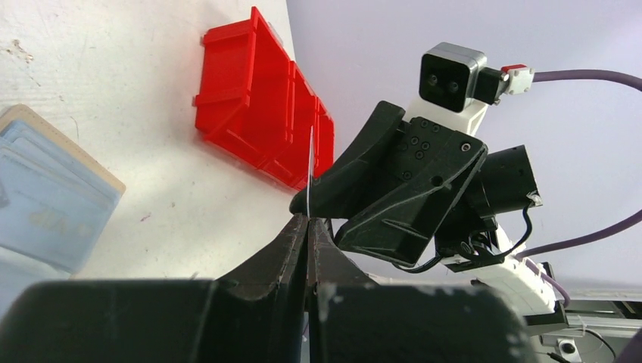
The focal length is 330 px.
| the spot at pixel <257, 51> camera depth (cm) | 48 |
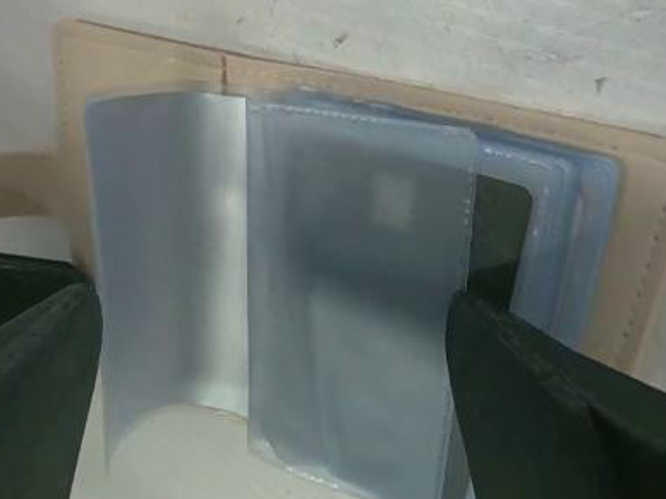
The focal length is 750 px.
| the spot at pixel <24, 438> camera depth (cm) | 10 |
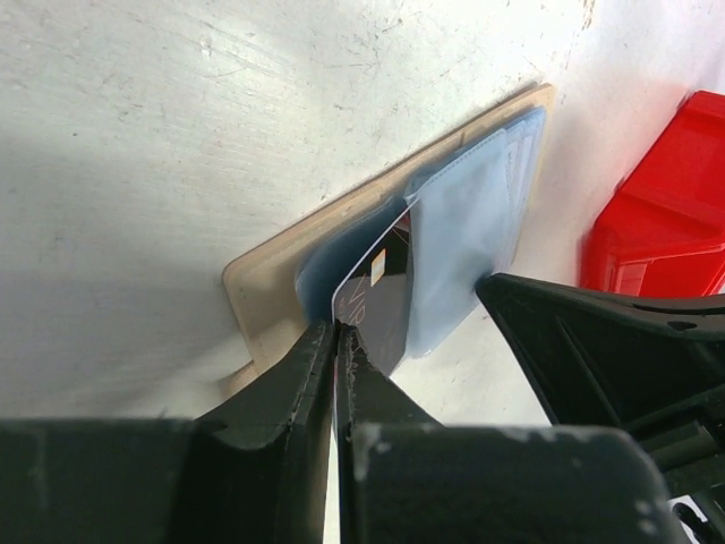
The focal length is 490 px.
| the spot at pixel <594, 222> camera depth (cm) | 37 |
